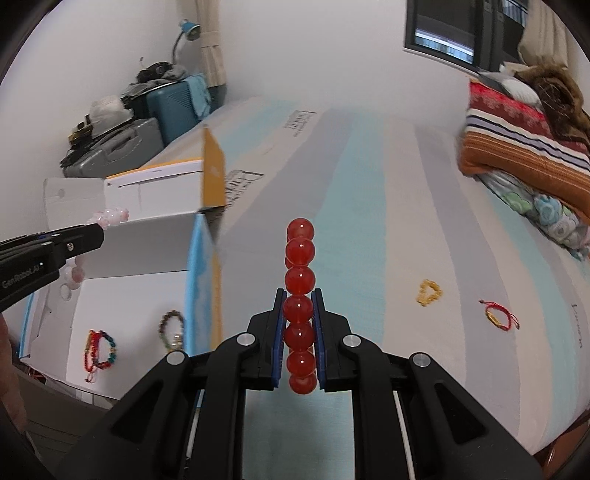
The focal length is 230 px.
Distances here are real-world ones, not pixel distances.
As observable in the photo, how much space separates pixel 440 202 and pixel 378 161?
0.806 ft

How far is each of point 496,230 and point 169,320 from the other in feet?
2.60

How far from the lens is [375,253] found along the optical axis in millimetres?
395

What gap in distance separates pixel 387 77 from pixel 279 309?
1.19 meters

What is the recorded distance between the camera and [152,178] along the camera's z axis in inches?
17.27

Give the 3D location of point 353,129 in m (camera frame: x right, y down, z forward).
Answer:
(0.221, -0.467, 0.851)

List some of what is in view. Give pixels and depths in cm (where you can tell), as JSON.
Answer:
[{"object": "striped bed", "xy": [368, 206], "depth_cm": 50.1}, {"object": "red cord bracelet", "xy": [497, 315]}, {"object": "dark bead bracelet", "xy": [171, 330]}, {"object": "yellow bead bracelet", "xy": [428, 292]}, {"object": "red bead bracelet", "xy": [299, 280]}, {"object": "multicoloured bracelet", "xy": [99, 349]}]

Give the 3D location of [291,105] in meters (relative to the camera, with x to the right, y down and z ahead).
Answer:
(-0.047, -0.682, 0.997)

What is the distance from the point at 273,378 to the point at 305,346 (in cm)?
3.4

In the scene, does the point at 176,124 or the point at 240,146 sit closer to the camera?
the point at 240,146

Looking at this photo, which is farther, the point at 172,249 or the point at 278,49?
the point at 278,49

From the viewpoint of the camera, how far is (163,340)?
10.24 inches

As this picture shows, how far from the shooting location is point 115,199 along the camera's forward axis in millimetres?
424

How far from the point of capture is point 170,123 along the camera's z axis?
0.81 m

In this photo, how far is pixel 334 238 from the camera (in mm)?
419

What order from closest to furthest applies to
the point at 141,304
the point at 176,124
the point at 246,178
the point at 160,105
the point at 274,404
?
the point at 274,404 → the point at 141,304 → the point at 246,178 → the point at 160,105 → the point at 176,124

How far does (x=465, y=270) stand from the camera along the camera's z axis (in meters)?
0.36

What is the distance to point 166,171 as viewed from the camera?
1.456 ft
